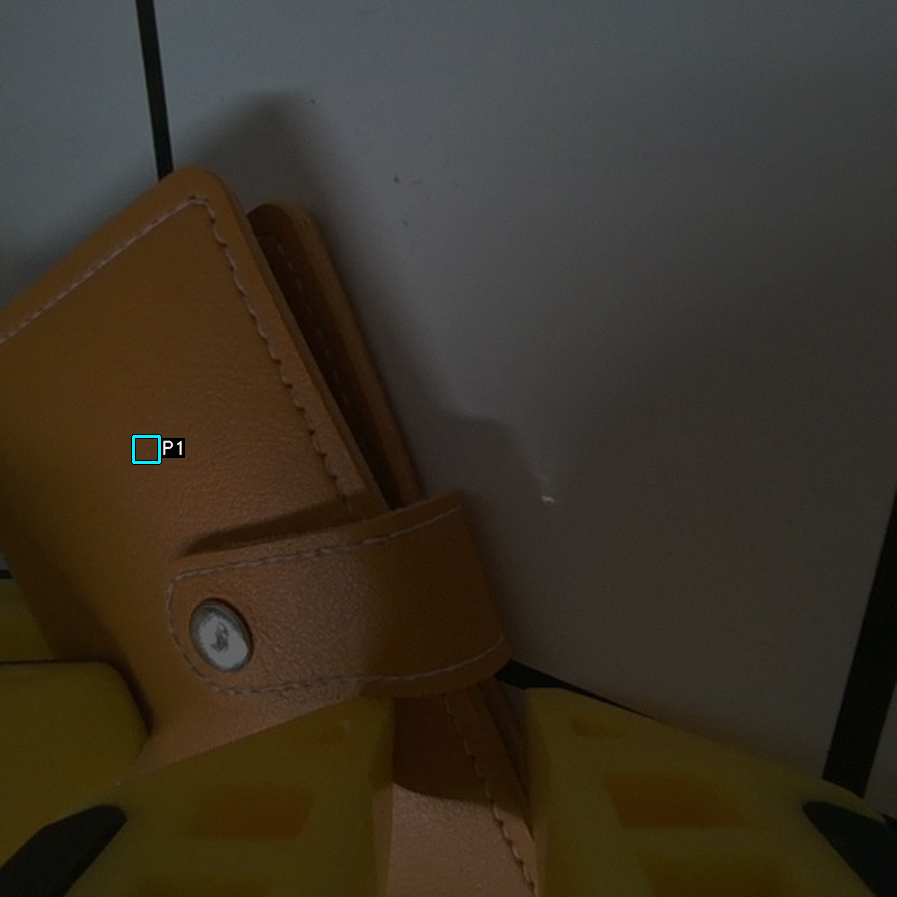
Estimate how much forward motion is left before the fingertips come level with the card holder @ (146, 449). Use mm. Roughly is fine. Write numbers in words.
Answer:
seventeen millimetres
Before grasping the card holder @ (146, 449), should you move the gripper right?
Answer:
no
